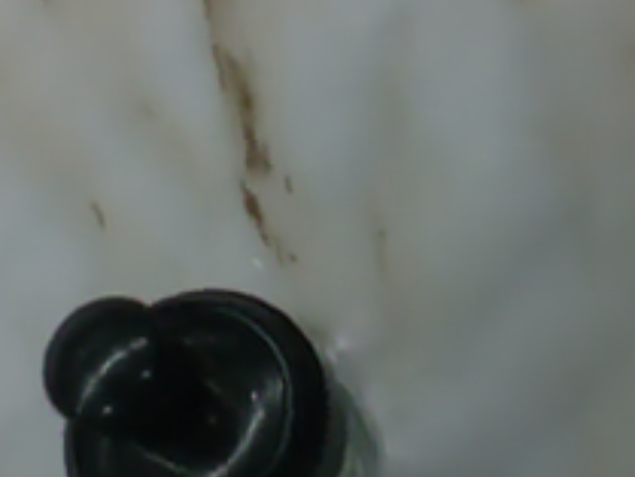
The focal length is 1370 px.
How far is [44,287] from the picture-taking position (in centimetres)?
40.9

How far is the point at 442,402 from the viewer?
1.371 ft

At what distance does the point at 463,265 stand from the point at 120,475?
0.15 metres

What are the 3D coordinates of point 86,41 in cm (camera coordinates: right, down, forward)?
(-6.9, -5.9, 40.7)

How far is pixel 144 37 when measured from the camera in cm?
40.8

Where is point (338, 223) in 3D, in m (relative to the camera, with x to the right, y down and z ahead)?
(0.006, -0.005, 0.414)

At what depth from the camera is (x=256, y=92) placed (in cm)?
41.1

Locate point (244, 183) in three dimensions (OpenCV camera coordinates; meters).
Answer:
(-0.022, -0.016, 0.412)

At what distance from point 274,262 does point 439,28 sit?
0.282ft

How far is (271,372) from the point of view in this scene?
11.85 inches

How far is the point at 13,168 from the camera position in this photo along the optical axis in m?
0.41

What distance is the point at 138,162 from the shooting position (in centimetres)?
40.9

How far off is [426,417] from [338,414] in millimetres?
112

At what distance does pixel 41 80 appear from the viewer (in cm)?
40.7

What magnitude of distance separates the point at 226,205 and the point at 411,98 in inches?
2.53

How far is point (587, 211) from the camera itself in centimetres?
41.7

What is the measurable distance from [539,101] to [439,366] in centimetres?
8.5

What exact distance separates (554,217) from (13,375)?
0.17 meters
